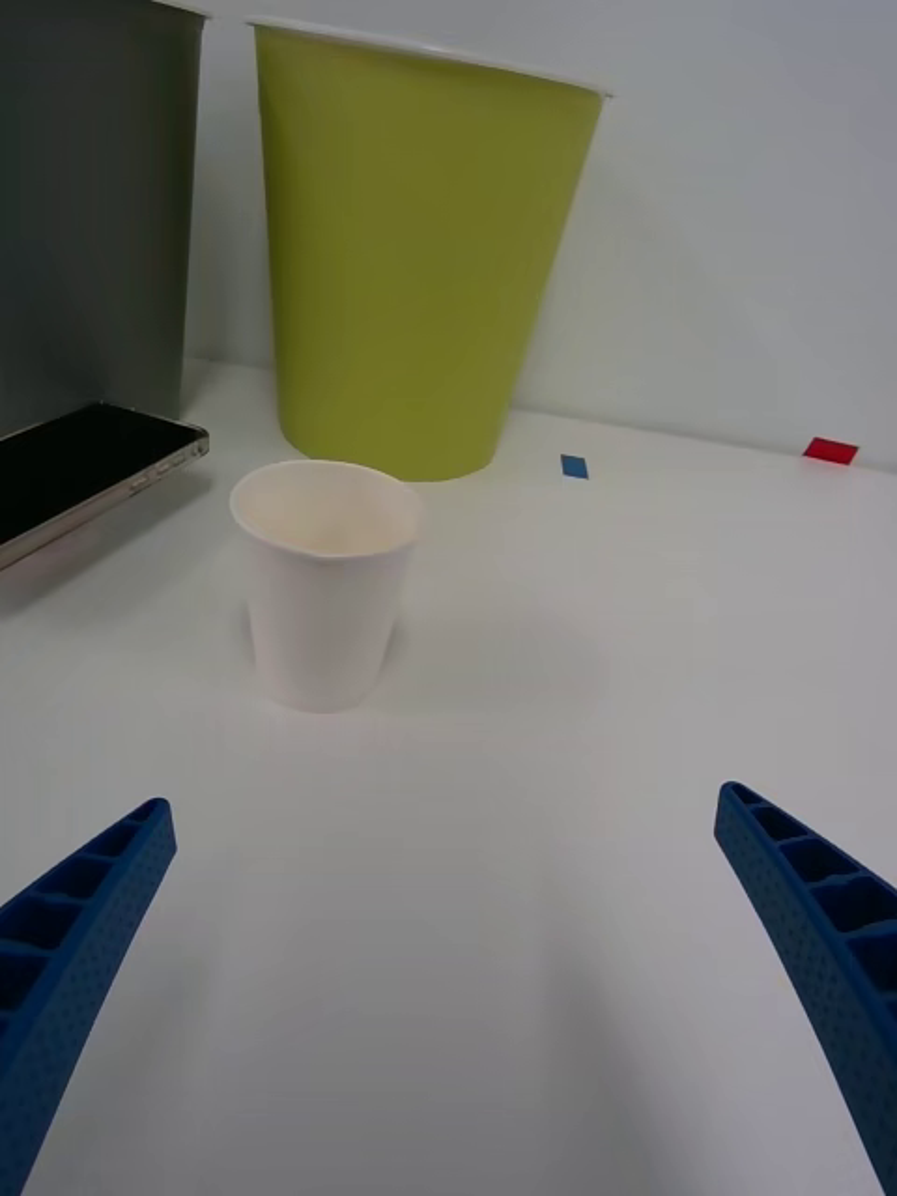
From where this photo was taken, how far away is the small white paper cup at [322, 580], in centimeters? 25.1 centimeters
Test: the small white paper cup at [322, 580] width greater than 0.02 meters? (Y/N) Y
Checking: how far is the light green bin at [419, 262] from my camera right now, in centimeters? 39.3 centimeters
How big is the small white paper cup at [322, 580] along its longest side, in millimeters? 101 millimeters
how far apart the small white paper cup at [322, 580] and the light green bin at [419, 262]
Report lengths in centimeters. 22.8 centimeters
